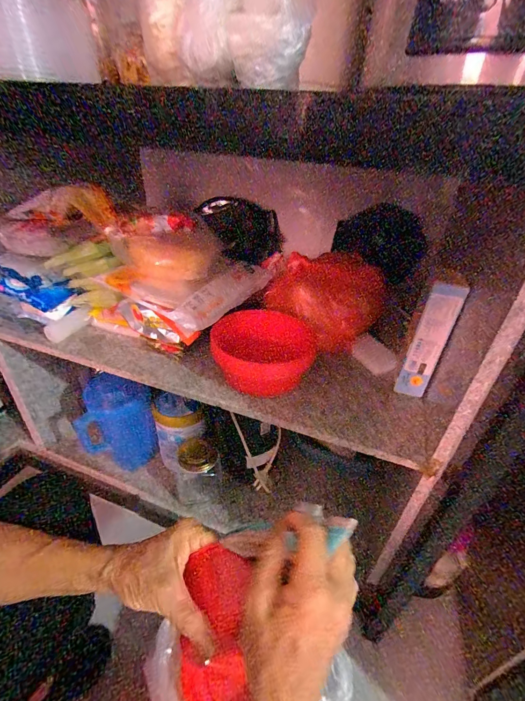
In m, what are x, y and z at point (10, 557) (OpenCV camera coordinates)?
(-0.221, 0.182, 0.291)

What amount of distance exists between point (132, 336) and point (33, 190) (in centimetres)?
32.5

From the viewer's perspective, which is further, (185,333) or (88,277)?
(88,277)

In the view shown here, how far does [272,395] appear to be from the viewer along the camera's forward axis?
0.539 metres

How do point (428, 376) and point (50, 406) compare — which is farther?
point (50, 406)

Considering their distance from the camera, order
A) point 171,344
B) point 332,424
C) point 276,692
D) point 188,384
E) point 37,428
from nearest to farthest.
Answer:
point 276,692 < point 332,424 < point 188,384 < point 171,344 < point 37,428

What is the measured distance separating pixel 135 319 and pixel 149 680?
0.586m

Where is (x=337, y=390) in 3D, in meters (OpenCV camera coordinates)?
(0.124, 0.067, 0.550)

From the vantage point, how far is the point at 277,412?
51.1 centimetres

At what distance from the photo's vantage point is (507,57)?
334mm

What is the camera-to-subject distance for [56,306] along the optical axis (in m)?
0.672

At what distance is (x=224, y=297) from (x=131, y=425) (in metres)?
0.382

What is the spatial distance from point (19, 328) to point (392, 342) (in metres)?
0.750

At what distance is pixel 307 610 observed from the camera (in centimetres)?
21.4

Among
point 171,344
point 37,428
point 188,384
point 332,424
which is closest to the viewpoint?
point 332,424

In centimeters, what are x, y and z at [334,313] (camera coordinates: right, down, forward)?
(14.4, -7.4, 65.7)

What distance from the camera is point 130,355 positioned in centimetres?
62.5

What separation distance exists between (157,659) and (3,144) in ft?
2.851

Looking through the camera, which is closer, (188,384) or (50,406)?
(188,384)

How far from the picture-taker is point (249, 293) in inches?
25.03

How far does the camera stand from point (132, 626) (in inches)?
22.25

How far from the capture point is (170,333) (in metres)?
0.600

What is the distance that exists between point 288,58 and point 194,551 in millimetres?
415
